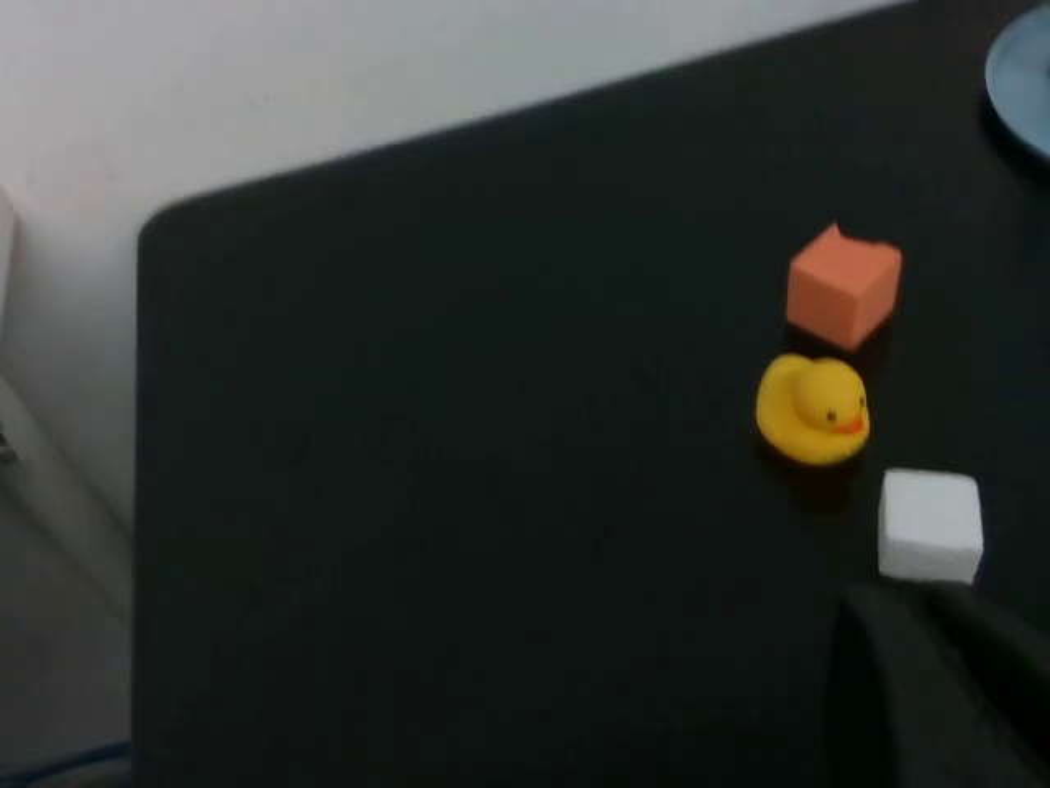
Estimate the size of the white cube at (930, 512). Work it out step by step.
Physical size ≈ 4.4 cm
Endpoints: (929, 580), (932, 472)
Apparent size = √((932 - 929)² + (580 - 472)²) = 108 px
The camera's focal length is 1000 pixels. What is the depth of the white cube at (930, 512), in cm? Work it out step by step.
Distance = focal length · physical size / apparent size = 1000 · 4.4 / 108 = 40.7 cm
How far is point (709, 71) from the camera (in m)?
0.67
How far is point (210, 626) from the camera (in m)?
0.43
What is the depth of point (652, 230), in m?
0.57
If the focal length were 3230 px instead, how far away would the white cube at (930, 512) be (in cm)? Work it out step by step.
Distance = focal length · physical size / apparent size = 3230 · 4.4 / 108 = 131.6 cm
